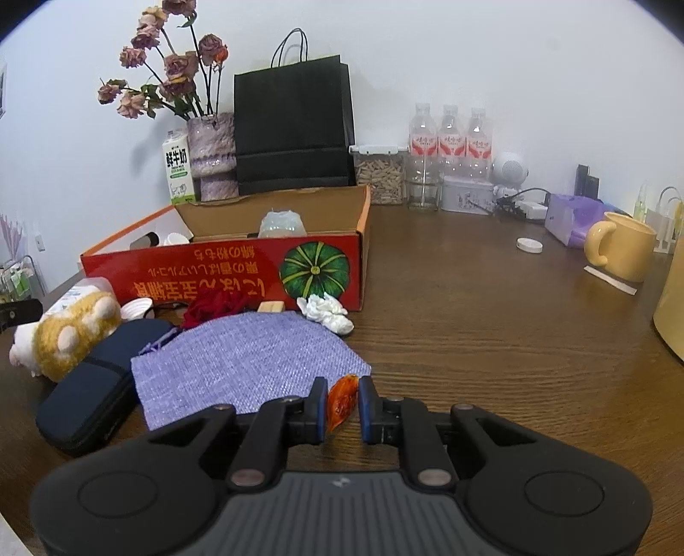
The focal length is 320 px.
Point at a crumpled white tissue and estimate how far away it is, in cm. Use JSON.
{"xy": [327, 314], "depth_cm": 24.3}
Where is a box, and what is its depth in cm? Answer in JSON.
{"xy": [214, 274], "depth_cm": 27.8}
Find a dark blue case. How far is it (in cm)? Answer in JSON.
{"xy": [86, 394], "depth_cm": 16.1}
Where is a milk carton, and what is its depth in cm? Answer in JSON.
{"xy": [178, 167], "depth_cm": 69.3}
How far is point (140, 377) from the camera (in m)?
0.174
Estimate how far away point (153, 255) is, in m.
0.272
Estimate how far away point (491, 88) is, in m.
0.552
